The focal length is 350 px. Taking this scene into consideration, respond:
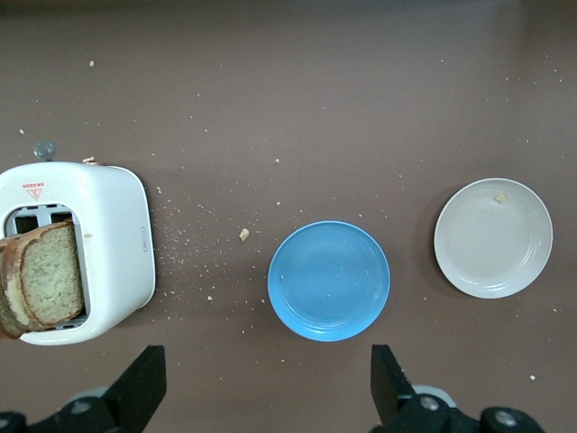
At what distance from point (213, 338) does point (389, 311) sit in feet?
0.990

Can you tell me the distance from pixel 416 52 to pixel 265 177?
31.6 cm

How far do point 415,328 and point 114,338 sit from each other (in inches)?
19.97

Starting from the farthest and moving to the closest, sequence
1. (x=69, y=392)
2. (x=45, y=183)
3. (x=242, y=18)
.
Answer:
1. (x=69, y=392)
2. (x=242, y=18)
3. (x=45, y=183)

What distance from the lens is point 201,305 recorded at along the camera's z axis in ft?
1.907

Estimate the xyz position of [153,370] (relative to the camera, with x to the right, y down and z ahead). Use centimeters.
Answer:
(-5.5, 5.9, 13.8)

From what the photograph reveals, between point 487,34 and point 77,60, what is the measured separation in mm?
655

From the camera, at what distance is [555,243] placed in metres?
0.588

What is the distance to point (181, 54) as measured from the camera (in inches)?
21.62

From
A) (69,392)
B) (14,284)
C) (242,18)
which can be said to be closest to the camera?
(14,284)

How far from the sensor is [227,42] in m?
0.550

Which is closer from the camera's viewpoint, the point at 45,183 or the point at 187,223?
the point at 45,183

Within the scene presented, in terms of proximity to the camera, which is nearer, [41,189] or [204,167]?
[41,189]

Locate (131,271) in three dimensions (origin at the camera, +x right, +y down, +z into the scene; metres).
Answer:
(-0.220, 0.070, 0.476)

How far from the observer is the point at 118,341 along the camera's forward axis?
1.908 feet

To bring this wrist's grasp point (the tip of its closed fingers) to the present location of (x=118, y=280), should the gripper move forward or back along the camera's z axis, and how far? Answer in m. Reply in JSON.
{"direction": "forward", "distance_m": 0.275}

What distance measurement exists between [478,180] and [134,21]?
2.000ft

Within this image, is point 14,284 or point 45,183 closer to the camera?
point 14,284

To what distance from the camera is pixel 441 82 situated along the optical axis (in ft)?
1.850

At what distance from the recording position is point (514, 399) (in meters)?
0.608

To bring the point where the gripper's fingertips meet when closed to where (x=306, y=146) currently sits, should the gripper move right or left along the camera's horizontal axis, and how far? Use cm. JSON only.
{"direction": "right", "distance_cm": 3.5}

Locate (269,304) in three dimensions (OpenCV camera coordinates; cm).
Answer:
(-3.8, 14.0, 58.4)

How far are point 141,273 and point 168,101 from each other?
272 mm

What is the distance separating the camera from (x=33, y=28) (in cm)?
54.0

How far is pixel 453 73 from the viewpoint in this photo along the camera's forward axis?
563 mm

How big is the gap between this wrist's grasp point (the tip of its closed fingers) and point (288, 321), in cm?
41.5

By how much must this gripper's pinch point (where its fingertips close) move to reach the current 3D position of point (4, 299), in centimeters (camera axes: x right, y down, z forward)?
(-28.4, 1.8, 19.0)
